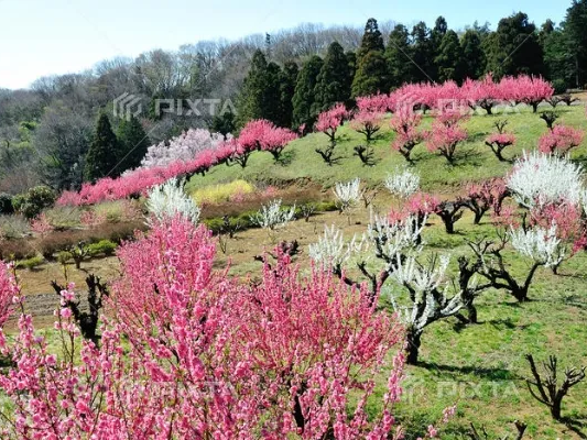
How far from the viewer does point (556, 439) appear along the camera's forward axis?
7535 millimetres

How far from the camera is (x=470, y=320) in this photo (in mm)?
11798

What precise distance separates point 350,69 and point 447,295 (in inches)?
1495

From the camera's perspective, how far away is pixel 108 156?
50636 mm

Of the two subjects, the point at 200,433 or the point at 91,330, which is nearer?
the point at 200,433

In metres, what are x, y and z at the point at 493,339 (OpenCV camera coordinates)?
(4.29, 2.57, 10.99)

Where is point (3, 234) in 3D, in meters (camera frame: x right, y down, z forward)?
(-16.20, 0.83, 27.22)

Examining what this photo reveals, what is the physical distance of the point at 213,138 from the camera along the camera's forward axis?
2003 inches

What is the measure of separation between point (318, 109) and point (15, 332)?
1408 inches

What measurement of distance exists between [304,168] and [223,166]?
813 cm

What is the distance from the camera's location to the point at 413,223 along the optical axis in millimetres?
19147

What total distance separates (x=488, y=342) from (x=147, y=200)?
2230cm

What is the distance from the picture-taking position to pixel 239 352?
5.65m

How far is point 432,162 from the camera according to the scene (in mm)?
31482

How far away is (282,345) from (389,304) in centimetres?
728

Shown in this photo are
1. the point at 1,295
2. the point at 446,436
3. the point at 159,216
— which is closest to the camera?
the point at 446,436

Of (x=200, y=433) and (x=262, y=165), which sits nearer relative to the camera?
(x=200, y=433)

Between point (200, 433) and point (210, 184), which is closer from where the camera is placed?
point (200, 433)

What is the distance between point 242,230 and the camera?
2536cm

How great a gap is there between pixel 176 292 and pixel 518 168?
1927 cm

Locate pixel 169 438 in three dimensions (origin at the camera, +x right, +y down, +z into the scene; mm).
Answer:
(-886, 1551, 3514)

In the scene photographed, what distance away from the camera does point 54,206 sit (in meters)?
34.7

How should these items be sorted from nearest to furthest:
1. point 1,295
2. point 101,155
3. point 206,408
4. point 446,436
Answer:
point 206,408 < point 446,436 < point 1,295 < point 101,155
